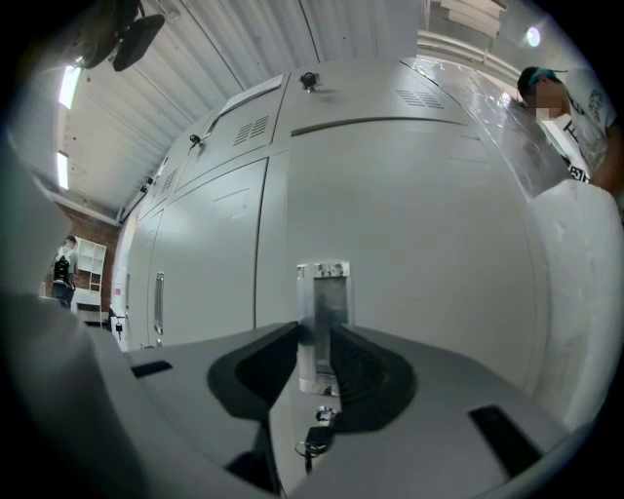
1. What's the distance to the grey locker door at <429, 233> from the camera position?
around 102 mm
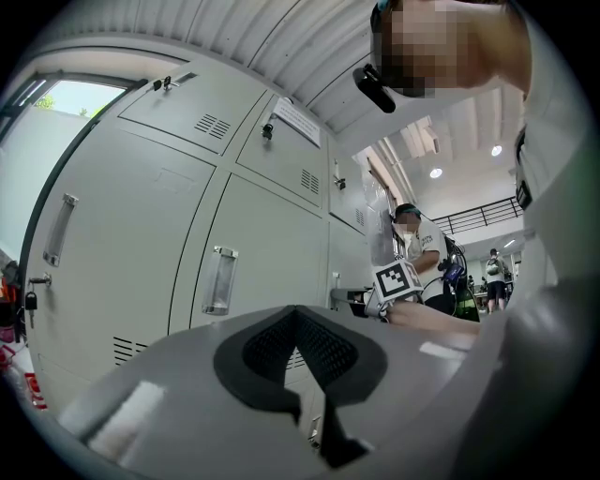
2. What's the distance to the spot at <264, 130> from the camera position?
around 312 mm
